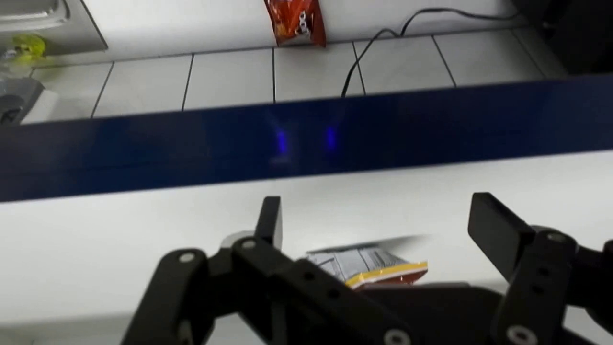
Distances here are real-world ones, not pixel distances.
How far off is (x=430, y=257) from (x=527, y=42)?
2.554 ft

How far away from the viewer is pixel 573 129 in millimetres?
241

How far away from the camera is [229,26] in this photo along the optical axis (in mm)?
833

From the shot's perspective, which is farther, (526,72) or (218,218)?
(526,72)

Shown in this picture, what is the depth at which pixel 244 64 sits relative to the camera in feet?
2.804

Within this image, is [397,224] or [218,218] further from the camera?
[397,224]

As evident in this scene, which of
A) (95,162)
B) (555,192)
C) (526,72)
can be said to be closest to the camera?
(95,162)

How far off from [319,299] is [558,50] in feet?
2.525

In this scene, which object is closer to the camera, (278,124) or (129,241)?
(278,124)

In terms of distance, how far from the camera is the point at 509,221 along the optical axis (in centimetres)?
12.7

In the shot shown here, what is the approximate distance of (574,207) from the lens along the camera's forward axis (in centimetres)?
28.8

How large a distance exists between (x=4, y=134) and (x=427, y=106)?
316 mm

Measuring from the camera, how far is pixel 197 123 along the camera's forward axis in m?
0.259

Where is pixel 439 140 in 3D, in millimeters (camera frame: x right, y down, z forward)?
(89, -19, 240)

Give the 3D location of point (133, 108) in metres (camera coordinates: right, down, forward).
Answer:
(-0.391, -0.133, 0.776)

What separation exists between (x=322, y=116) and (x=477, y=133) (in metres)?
0.109

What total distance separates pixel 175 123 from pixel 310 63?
25.12 inches

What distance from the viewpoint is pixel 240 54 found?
0.877 metres

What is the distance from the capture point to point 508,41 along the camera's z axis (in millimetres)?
873

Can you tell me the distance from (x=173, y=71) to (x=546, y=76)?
87.2cm

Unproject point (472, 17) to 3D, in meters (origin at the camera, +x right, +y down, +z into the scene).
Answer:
(0.401, -0.373, 0.861)

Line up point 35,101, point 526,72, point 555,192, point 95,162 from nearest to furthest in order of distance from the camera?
point 95,162, point 555,192, point 35,101, point 526,72

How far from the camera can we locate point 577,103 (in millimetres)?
255
